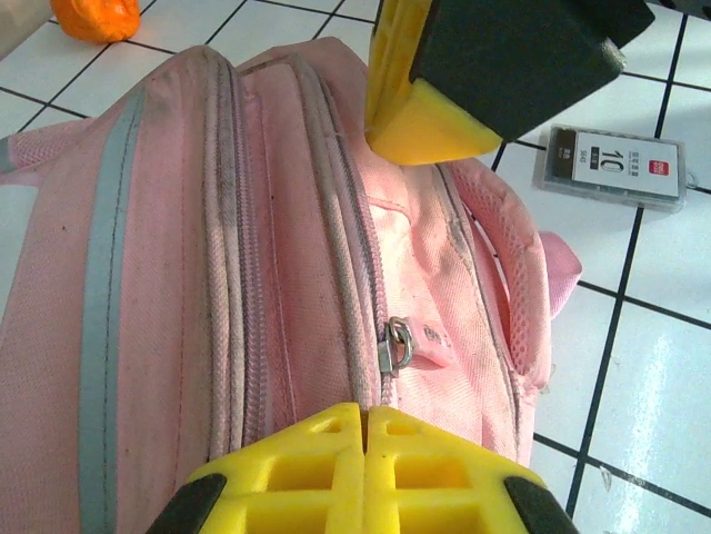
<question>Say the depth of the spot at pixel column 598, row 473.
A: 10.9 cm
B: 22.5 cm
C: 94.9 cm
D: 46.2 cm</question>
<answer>B: 22.5 cm</answer>
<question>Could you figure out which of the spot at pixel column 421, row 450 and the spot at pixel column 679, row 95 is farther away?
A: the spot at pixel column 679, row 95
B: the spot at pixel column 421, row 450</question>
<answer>A: the spot at pixel column 679, row 95</answer>
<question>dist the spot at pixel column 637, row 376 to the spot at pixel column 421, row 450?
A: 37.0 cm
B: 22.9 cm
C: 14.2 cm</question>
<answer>B: 22.9 cm</answer>
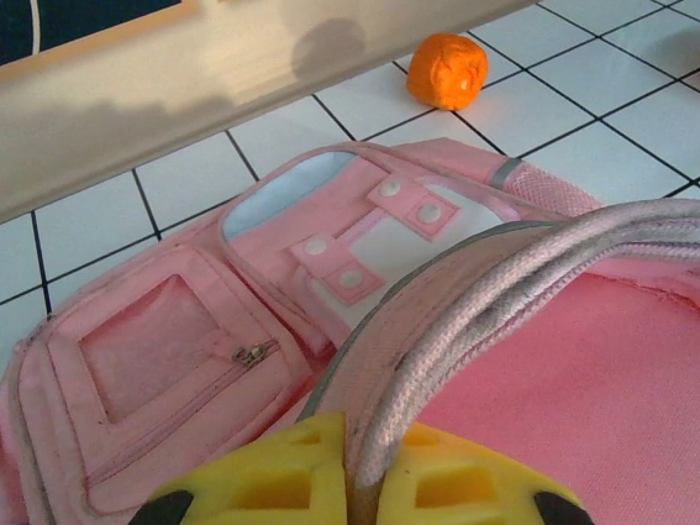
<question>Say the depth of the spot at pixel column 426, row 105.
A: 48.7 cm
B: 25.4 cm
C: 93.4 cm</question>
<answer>A: 48.7 cm</answer>
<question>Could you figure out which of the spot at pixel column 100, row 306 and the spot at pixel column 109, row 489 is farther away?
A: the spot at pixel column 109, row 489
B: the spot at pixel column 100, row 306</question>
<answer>B: the spot at pixel column 100, row 306</answer>
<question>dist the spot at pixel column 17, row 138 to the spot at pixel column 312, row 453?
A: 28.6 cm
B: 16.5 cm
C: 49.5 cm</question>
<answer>C: 49.5 cm</answer>
